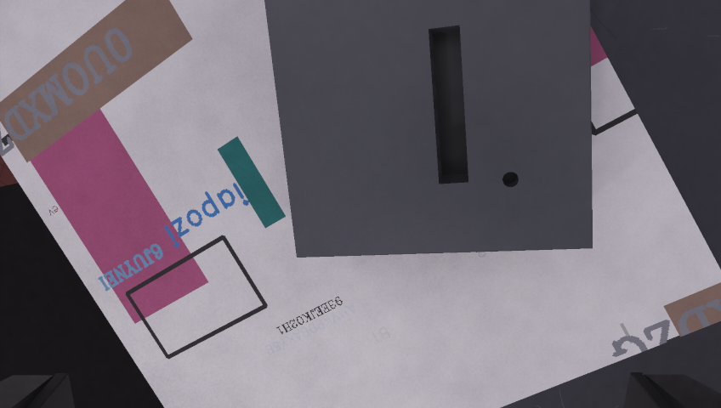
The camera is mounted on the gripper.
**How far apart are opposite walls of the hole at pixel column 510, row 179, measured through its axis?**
~6 millimeters

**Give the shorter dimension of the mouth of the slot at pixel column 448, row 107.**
~11 millimeters

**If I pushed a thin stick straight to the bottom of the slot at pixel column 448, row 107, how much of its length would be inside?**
~21 millimeters

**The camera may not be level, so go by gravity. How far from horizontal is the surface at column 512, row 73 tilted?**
~0°

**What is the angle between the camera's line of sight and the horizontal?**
~73°

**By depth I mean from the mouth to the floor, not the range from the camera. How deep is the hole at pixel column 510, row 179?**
~8 millimeters

